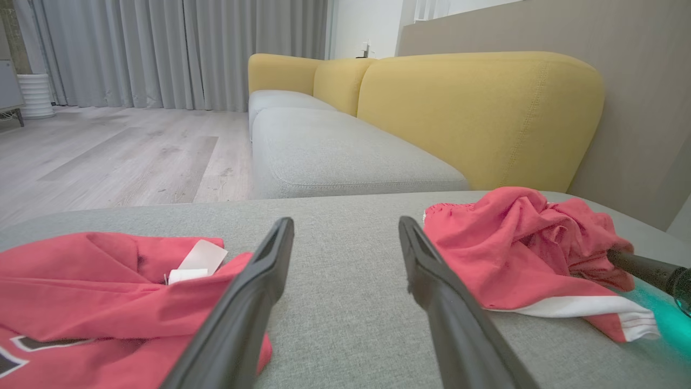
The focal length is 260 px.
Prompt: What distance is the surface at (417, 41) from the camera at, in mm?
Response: 1549

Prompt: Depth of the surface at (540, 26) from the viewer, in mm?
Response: 881

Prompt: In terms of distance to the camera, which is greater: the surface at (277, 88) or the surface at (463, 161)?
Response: surface at (277, 88)

